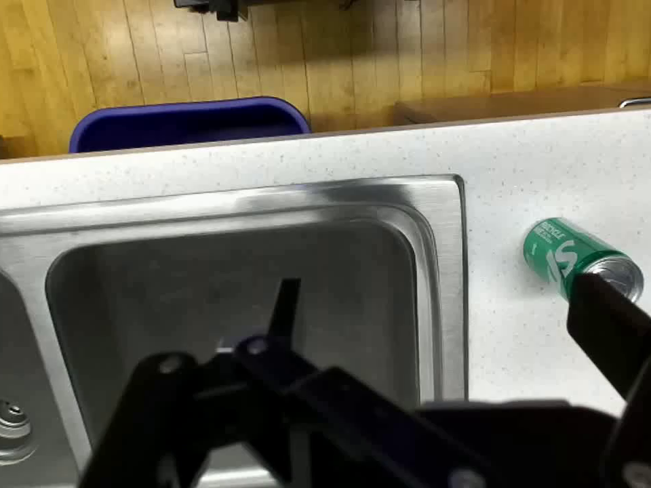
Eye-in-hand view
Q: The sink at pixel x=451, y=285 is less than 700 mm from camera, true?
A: Yes
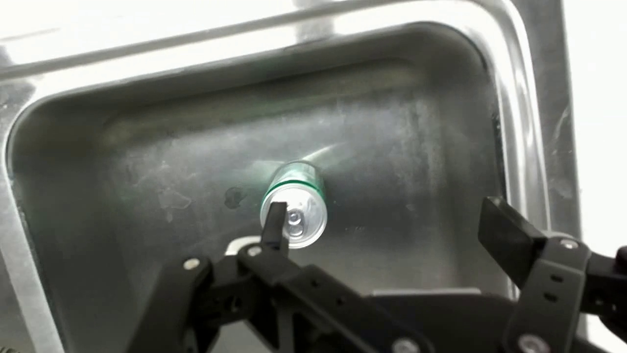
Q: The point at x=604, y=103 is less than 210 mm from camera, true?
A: No
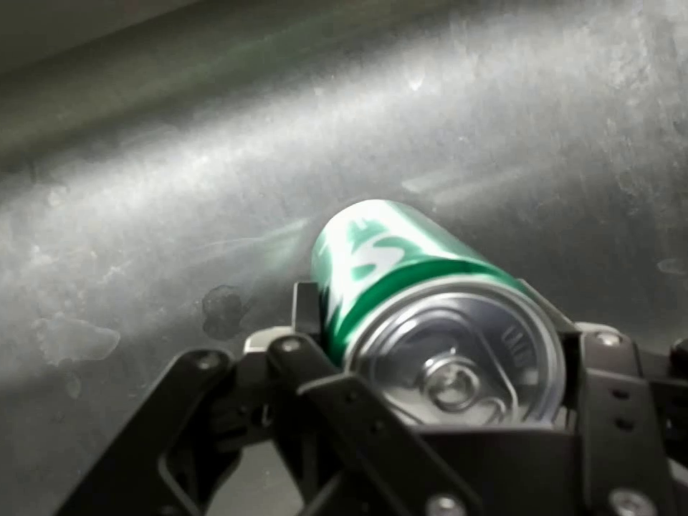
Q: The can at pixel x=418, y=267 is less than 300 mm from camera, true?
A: Yes
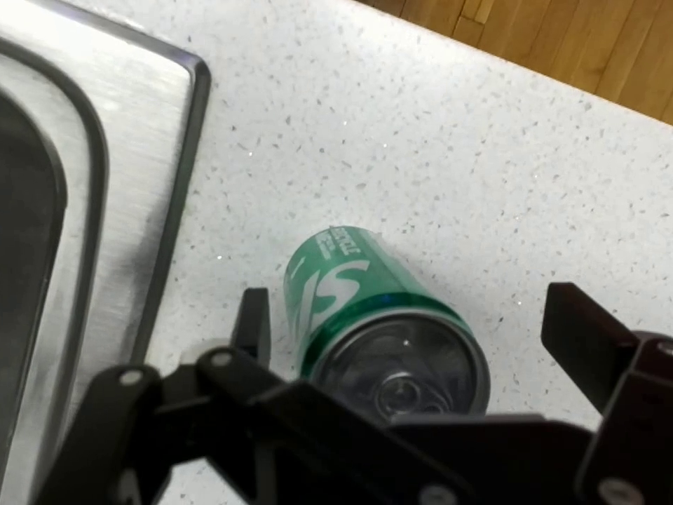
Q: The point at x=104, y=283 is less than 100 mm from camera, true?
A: No
